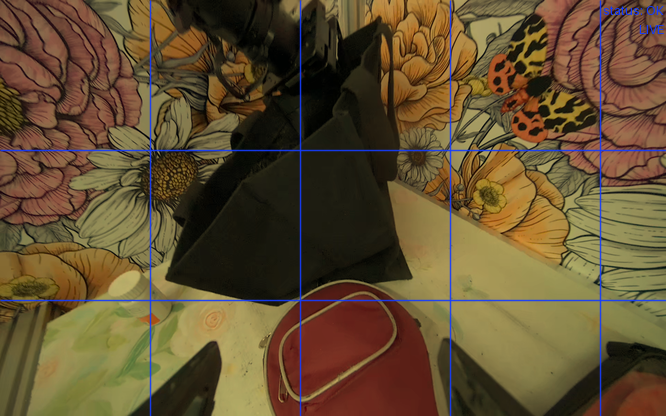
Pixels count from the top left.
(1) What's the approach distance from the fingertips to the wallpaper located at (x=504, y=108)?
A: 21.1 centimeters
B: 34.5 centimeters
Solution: B
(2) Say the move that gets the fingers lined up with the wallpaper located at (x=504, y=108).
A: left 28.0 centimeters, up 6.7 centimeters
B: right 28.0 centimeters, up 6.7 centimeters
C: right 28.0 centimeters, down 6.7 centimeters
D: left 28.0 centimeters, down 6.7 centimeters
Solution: B
